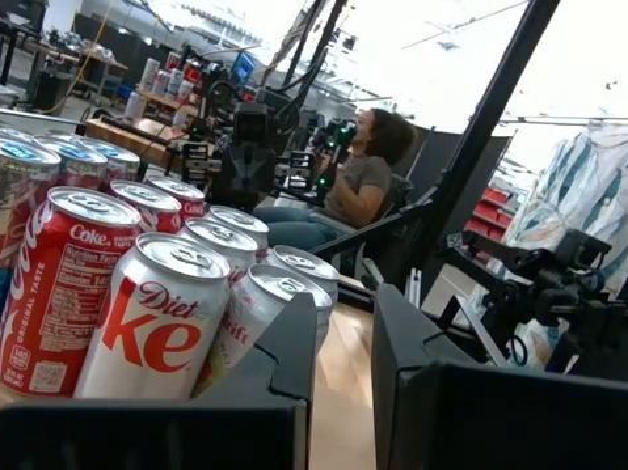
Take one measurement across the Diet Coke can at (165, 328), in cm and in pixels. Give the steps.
Real span ≈ 5.8 cm
Opposite edges: (108, 310), (212, 343)
Apparent span = √((212 - 108)² + (343 - 310)²) = 109 px
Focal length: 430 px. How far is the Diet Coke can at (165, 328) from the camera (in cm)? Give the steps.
Distance = focal length · real span / apparent span = 430 · 5.8 / 109 = 22.9 cm
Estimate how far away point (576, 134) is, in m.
2.444
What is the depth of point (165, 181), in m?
0.393
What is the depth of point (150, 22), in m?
4.870
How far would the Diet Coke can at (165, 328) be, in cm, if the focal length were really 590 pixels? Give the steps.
Distance = focal length · real span / apparent span = 590 · 5.8 / 109 = 31.4 cm
